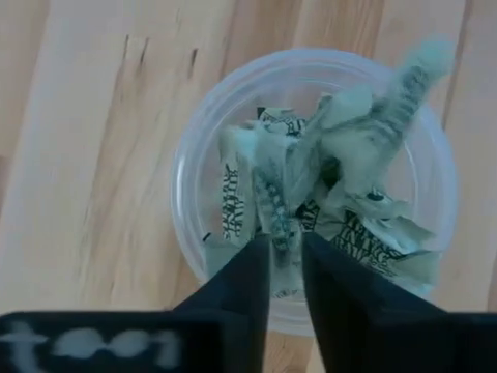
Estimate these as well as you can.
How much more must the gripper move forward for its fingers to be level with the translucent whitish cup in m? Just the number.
0.042

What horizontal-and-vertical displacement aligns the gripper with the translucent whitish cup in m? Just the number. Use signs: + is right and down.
[+0.000, -0.051]

